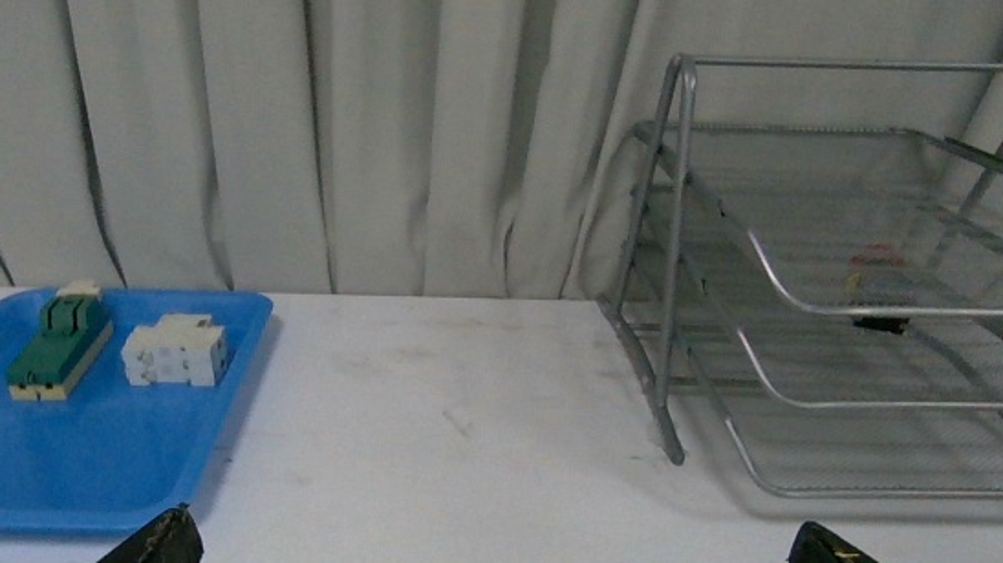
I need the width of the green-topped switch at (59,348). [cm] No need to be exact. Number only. 5
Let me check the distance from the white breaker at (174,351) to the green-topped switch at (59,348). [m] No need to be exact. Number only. 0.10
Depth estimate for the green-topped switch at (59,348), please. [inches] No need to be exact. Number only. 24
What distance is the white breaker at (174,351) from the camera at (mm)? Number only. 600
